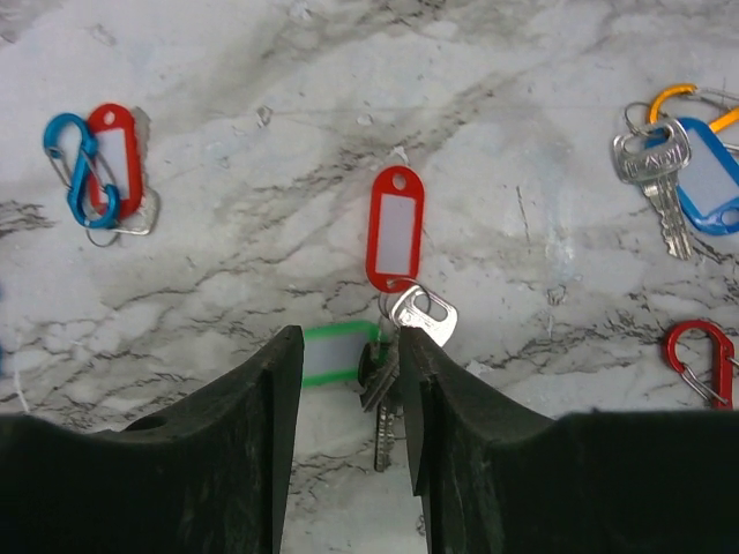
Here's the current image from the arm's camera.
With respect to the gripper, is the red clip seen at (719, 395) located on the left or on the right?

right

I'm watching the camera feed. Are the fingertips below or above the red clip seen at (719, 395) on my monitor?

above

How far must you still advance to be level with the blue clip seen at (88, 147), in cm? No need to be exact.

8 centimetres

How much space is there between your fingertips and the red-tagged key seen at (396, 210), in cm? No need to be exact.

6 centimetres

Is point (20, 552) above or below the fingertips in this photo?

below

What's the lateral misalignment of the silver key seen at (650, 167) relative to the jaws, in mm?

right by 113 millimetres

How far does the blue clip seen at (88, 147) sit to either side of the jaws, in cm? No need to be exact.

left by 11 centimetres

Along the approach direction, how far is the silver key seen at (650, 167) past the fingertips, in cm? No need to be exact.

6 centimetres

